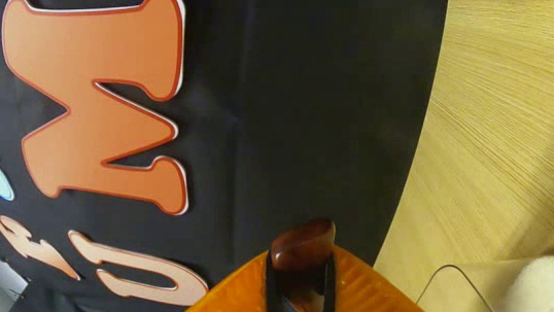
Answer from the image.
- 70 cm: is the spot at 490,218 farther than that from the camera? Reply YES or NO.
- NO
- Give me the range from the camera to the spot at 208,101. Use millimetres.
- around 447 mm
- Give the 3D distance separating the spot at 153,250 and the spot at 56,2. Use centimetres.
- around 53 cm
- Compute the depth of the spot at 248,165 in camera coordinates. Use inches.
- around 20 in
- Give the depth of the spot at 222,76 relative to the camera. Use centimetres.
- around 43 cm
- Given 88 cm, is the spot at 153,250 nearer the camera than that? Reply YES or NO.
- YES
